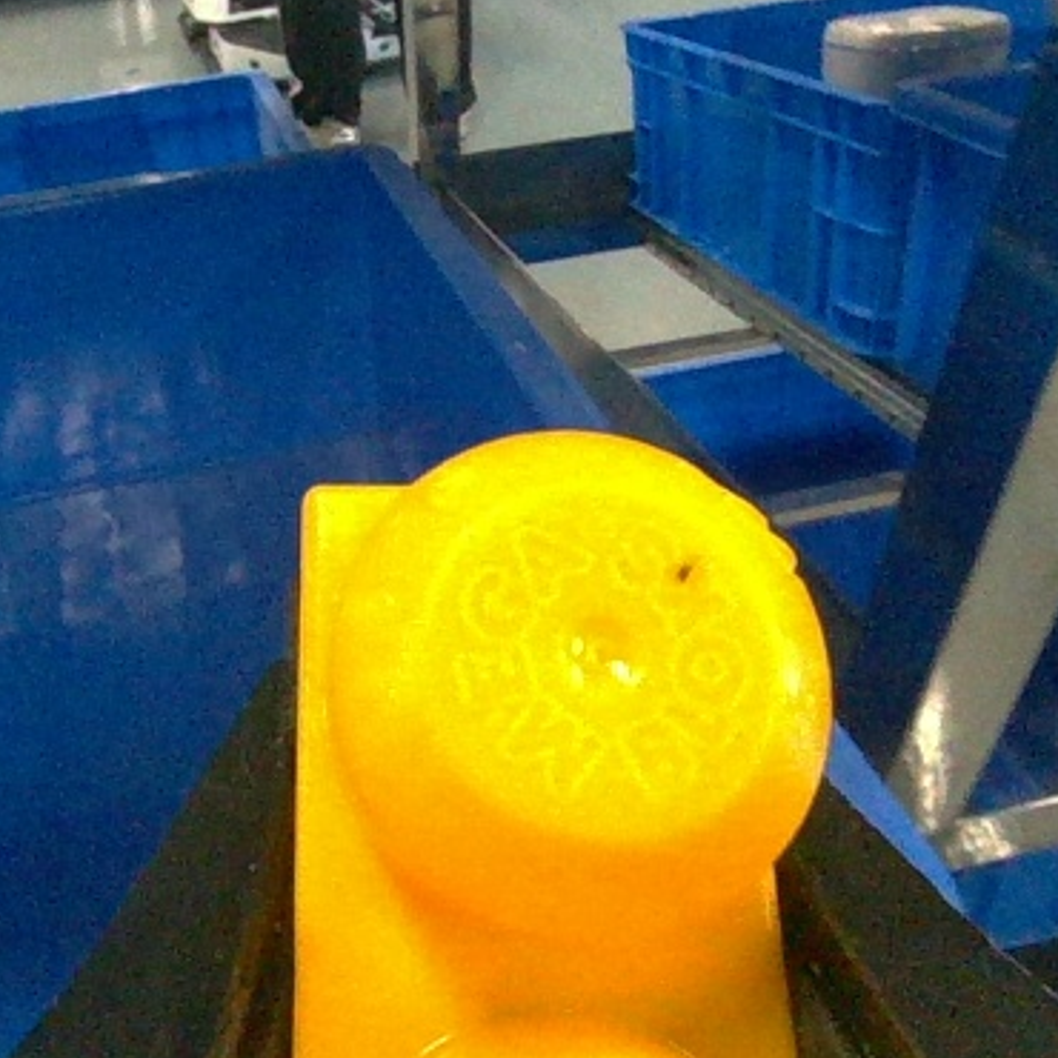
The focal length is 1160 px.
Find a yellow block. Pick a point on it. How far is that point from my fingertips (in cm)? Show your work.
Where the fingertips would meet: pixel (479, 707), depth ~ 10.0 cm
Yellow block: pixel (570, 710), depth ~ 6.4 cm
Ahead = object depth - fingertip depth = 6.4 - 10.0 = -3.6 cm
Right of the fingertips ~ 0.2 cm
Down from the fingertips ~ -0.8 cm
Straight-line distance = sqrt(ahead**2 + right**2 + down**2) = sqrt((-3.6)**2 + 0.2**2 + (-0.8)**2) = 3.7 cm
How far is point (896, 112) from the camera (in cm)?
62.0
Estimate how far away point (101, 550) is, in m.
0.61
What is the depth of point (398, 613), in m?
0.07
